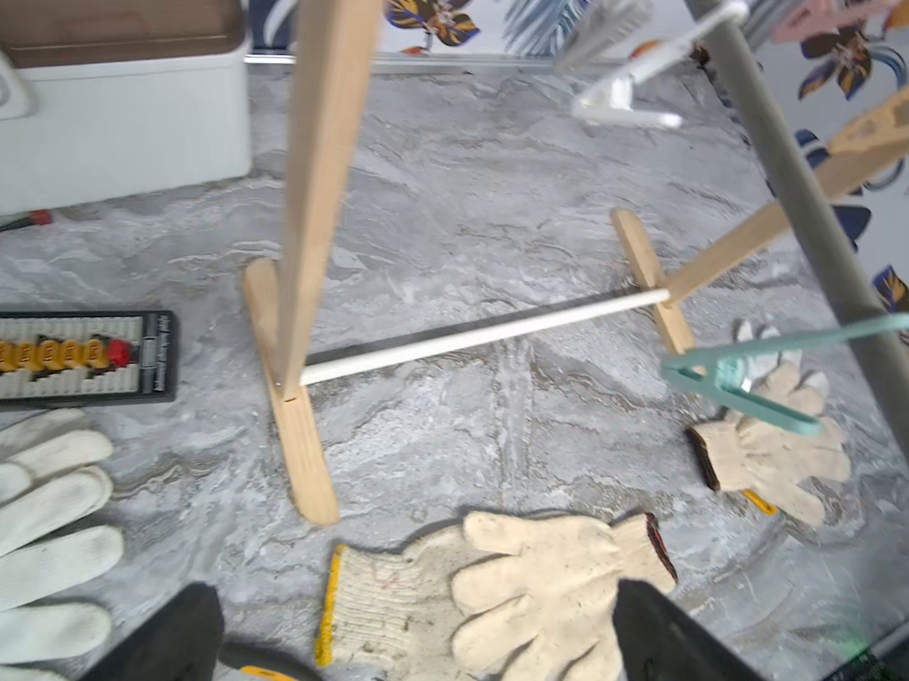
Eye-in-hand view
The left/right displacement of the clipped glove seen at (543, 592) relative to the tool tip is 10.2 centimetres to the right.
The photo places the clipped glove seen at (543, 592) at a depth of 35.9 centimetres.
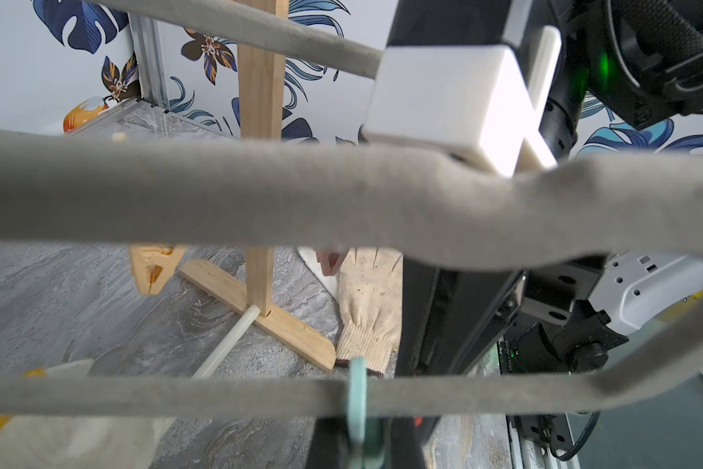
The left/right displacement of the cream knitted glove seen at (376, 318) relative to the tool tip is 1.1 centimetres to the right.
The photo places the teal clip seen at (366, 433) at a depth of 8.0 centimetres.
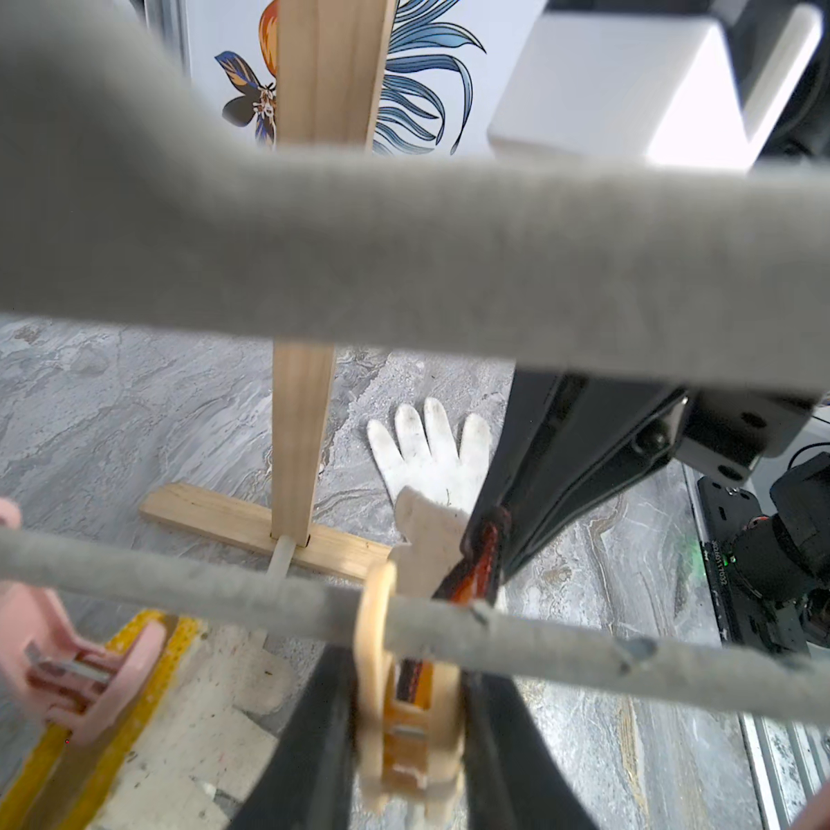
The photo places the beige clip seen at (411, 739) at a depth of 8.3 centimetres.
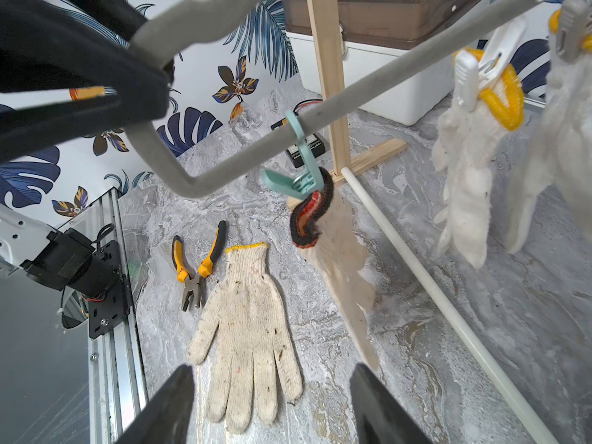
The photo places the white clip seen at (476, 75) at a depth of 21.1 centimetres.
